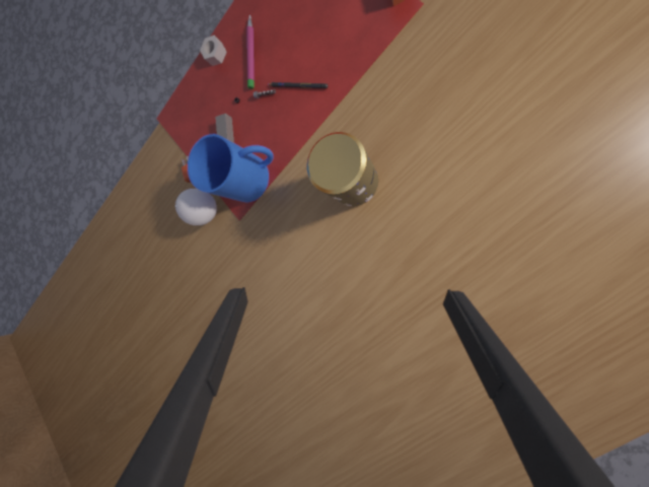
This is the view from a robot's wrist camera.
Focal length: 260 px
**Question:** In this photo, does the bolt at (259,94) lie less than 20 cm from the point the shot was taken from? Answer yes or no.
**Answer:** no

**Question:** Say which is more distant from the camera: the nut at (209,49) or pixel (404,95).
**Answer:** The nut at (209,49), it's more distant.

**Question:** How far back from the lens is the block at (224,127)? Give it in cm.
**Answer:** It's roughly 47.3 cm from the lens.

